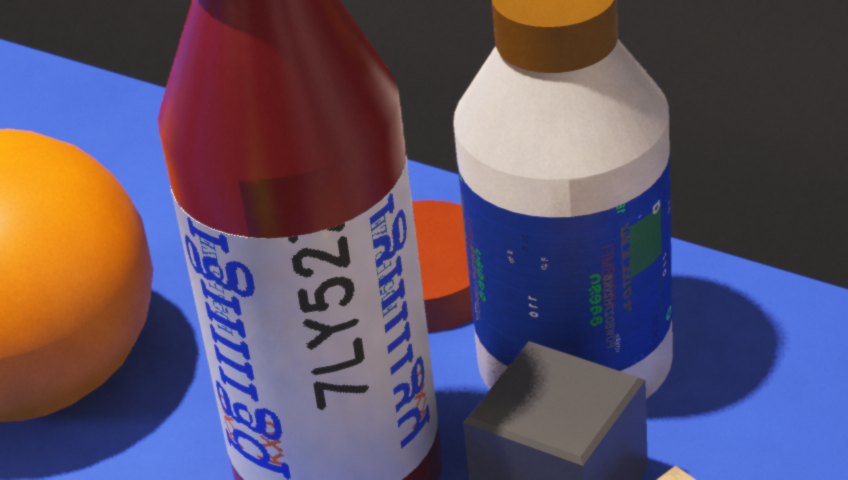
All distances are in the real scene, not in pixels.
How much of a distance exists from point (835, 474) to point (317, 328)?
144mm

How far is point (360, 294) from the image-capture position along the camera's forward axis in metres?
0.447

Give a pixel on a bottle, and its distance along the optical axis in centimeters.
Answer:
(566,193), 47.2 centimeters

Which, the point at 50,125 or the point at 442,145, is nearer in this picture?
the point at 50,125

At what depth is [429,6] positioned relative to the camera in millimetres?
779

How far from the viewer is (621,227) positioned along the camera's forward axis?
0.483 m

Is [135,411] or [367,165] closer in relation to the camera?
[367,165]

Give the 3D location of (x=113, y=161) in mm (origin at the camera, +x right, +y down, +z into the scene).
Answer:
(-101, -25, 633)

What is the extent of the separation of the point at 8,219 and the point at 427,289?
0.395 ft

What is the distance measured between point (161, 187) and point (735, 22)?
0.221 metres

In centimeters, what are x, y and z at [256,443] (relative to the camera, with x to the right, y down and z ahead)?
(-4.1, 5.0, 47.7)

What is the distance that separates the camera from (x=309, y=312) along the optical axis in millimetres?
445

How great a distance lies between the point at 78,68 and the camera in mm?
679

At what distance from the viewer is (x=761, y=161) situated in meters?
0.734

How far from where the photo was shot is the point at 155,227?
0.604 m

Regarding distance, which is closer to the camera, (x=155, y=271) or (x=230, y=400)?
(x=230, y=400)

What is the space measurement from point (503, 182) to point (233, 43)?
0.298 feet

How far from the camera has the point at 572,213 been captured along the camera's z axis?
18.75 inches
